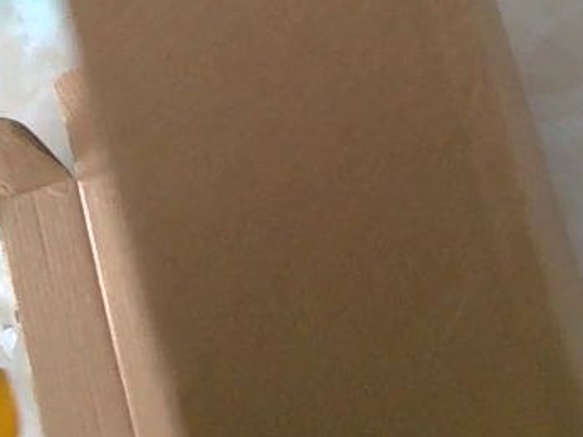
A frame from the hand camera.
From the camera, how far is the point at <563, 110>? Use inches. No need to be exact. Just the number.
9
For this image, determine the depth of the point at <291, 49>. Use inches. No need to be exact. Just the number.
3
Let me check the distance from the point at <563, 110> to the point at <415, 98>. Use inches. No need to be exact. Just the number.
7
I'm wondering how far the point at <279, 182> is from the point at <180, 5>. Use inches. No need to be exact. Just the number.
1
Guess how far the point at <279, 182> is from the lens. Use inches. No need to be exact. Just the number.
3
